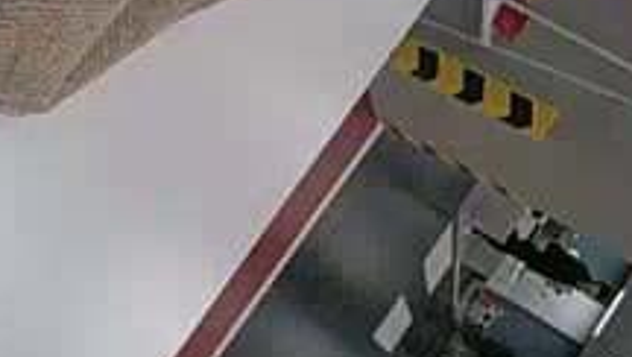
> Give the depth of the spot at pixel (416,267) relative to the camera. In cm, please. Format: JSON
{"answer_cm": 674.5}
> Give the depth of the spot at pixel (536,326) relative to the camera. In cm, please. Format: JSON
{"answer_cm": 1432.8}
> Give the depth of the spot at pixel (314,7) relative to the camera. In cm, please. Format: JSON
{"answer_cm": 49.6}
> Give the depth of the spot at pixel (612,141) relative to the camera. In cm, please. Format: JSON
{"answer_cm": 215.9}
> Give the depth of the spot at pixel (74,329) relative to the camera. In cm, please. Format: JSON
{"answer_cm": 43.8}
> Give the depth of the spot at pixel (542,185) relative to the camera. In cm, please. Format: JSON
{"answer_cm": 263.6}
